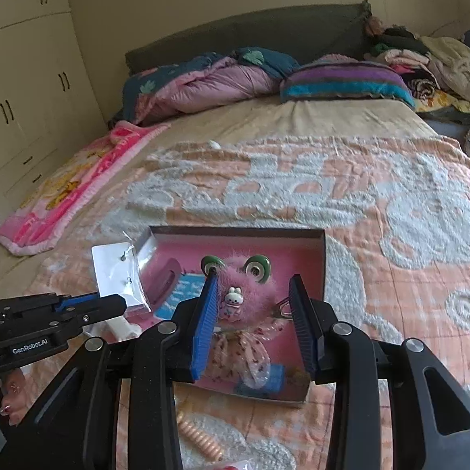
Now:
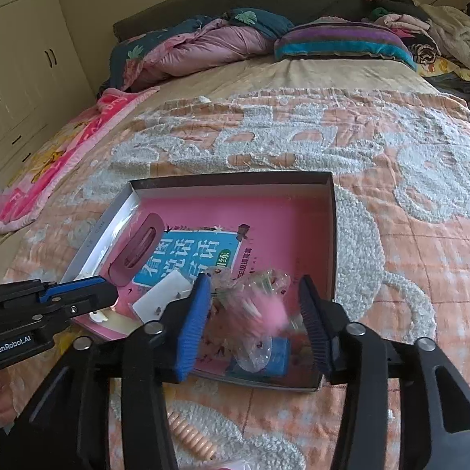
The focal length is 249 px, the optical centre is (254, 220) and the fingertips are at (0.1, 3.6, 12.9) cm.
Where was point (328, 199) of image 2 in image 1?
[321, 251]
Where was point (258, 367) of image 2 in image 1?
[259, 385]
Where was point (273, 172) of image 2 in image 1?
[275, 228]
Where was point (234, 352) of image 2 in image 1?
[241, 374]
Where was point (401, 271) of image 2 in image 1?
[379, 312]
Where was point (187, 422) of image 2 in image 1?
[201, 430]
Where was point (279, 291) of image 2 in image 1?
[278, 329]
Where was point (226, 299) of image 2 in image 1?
[235, 330]
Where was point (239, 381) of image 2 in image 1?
[244, 396]
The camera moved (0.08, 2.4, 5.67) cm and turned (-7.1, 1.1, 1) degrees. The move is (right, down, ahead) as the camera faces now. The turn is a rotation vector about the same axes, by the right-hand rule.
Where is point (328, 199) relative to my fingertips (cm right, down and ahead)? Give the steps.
Match in image 1: (321, 251)
Lens distortion: too large to triangulate
Estimated depth ≈ 27.5 cm
Right of the camera ≈ 8.5 cm
Down from the camera ≈ -2.4 cm
From the fingertips = (right, down, depth) - fingertips = (8.5, -2.4, 27.5) - (0.1, 3.6, 12.9) = (8.4, -6.0, 14.6) cm
If I closed now, would that point be between the fingertips? no
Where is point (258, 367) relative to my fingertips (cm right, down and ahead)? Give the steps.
Match in image 1: (259, 385)
Lens distortion: too large to triangulate
Estimated depth ≈ 15.0 cm
Right of the camera ≈ 0.3 cm
Down from the camera ≈ 10.2 cm
From the fingertips = (right, down, depth) - fingertips = (0.3, 10.2, 15.0) - (0.1, 3.6, 12.9) = (0.2, 6.6, 2.1) cm
If I closed now, would that point be between the fingertips? no
